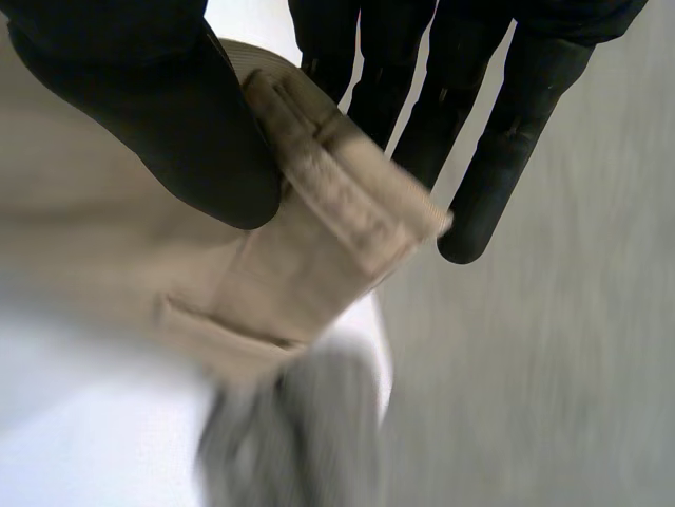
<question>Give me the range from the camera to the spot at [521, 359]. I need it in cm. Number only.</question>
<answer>61.3</answer>
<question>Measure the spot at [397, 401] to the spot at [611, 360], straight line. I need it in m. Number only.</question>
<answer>0.323</answer>
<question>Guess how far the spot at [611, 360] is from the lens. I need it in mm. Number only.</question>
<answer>570</answer>
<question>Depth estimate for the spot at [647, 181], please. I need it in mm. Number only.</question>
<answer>517</answer>
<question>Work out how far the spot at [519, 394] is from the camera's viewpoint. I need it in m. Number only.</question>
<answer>0.624</answer>
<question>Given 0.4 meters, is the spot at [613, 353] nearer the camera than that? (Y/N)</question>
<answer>N</answer>
